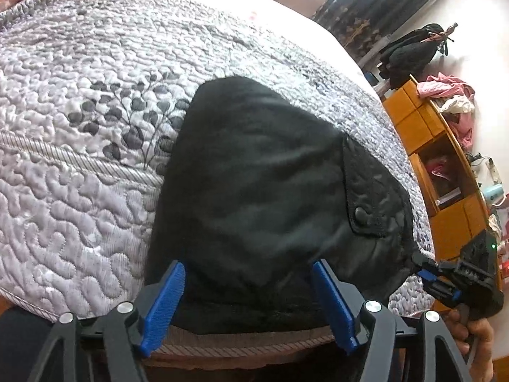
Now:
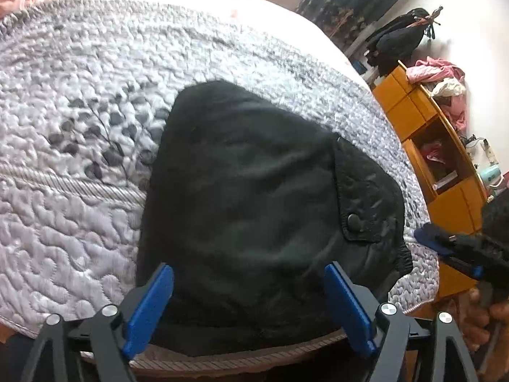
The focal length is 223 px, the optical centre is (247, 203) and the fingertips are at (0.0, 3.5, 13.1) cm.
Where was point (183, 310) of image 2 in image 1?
[195, 288]
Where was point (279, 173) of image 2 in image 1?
[292, 164]
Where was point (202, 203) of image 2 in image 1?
[218, 185]
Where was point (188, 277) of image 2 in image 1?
[202, 254]
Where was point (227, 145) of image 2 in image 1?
[245, 134]
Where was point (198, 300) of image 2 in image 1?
[211, 278]
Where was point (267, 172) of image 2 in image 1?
[281, 162]
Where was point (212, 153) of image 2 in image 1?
[229, 141]
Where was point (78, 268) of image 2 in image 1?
[88, 244]
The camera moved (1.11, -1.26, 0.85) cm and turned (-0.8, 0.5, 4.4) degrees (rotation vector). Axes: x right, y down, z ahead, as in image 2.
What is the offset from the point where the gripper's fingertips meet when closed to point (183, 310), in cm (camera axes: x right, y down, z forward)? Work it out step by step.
Match in image 1: (195, 288)
Lens distortion: too large to triangulate
Depth by eye ≈ 13.1 cm
Right of the camera ≈ -4.3 cm
Down from the camera ≈ 7.1 cm
From the fingertips = (right, down, depth) - fingertips = (-4.3, 7.1, 13.1) - (0.0, 3.5, 13.1) = (-4.3, 3.6, 0.0) cm
Between the fingers? no
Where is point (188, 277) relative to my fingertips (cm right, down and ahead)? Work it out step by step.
Match in image 1: (202, 254)
Lens distortion: too large to triangulate
Depth by eye ≈ 13.8 cm
Right of the camera ≈ -3.9 cm
Down from the camera ≈ 4.9 cm
From the fingertips = (right, down, depth) - fingertips = (-3.9, 4.9, 13.8) - (0.0, 3.5, 13.1) = (-3.9, 1.4, 0.7) cm
Between the fingers? maybe
